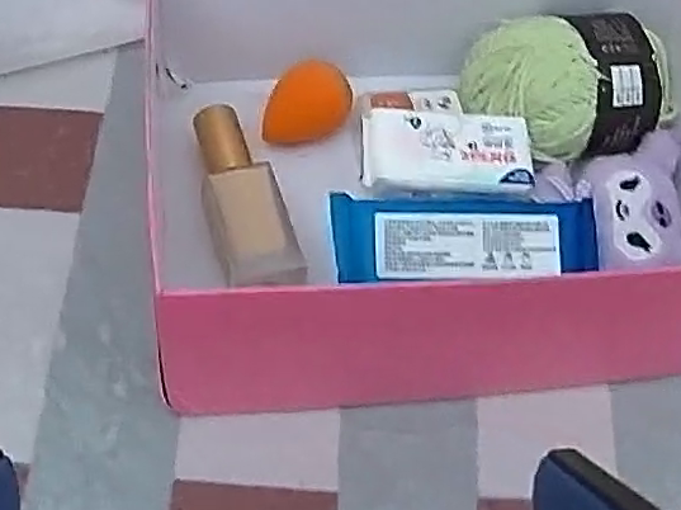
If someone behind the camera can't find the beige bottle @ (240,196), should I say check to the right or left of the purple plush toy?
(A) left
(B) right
(A) left
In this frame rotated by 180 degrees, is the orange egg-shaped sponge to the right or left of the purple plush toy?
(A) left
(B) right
(B) right
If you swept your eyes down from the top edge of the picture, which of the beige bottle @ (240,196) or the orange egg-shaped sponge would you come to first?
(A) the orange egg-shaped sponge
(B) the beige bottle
(A) the orange egg-shaped sponge
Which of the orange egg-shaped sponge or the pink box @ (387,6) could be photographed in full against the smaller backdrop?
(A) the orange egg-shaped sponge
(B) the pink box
(A) the orange egg-shaped sponge
